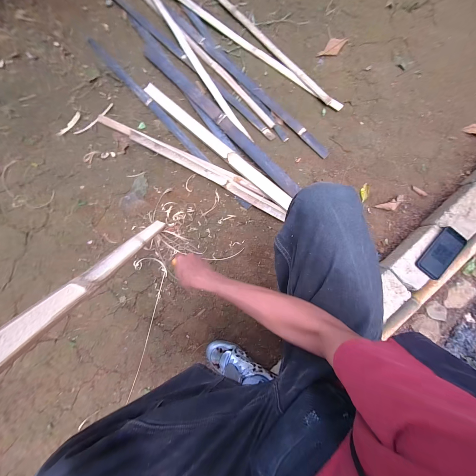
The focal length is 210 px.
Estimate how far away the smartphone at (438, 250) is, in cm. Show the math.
Edges: (457, 232), (424, 274)
Actual span across the view: about 16.0 cm
Span in the image = sqrt((457 - 424)^2 + (274 - 232)^2) = 53 px
Distance = focal length * actual span / span in the image = 210 * 16.0 / 53 = 63.4 cm
